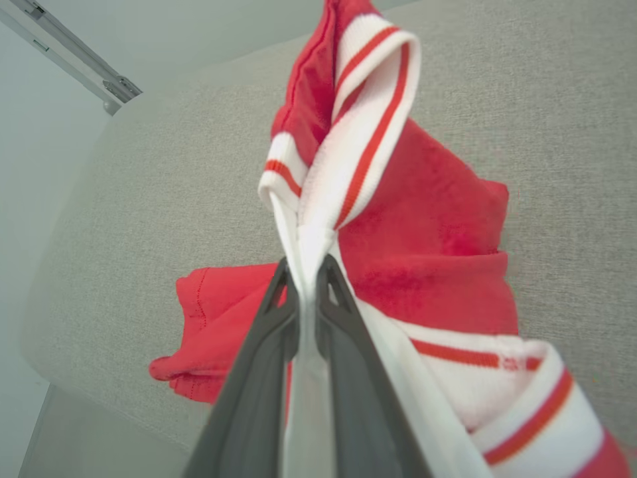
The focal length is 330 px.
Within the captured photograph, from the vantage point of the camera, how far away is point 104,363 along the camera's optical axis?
0.35m

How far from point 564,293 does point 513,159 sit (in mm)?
96

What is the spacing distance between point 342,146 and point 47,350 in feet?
1.73

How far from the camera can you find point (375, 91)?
0.10m

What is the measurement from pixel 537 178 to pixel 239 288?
23.3 centimetres

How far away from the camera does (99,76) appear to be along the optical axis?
3.174ft

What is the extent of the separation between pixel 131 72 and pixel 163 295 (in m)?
0.95

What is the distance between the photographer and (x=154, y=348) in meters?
0.32

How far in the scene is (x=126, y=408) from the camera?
1.099ft

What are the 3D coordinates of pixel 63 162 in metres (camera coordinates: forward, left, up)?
(0.839, 0.705, 0.212)

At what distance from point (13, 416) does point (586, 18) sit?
1.20m

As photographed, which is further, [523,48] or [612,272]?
[523,48]

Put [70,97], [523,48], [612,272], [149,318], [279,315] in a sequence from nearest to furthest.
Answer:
[279,315] < [612,272] < [523,48] < [149,318] < [70,97]

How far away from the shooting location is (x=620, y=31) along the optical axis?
0.24 metres

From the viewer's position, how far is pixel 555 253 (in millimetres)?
207

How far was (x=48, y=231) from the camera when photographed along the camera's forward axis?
796 mm

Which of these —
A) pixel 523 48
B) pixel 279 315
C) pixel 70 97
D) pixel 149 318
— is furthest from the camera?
pixel 70 97

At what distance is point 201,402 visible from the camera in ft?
0.92

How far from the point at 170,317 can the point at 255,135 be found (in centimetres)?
21.5

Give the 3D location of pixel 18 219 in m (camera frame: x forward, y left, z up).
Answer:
(0.737, 0.742, 0.048)

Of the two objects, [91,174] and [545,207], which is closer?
[545,207]

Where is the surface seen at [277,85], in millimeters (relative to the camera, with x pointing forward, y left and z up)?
(385, 50, 182)

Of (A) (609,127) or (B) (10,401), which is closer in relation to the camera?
(A) (609,127)
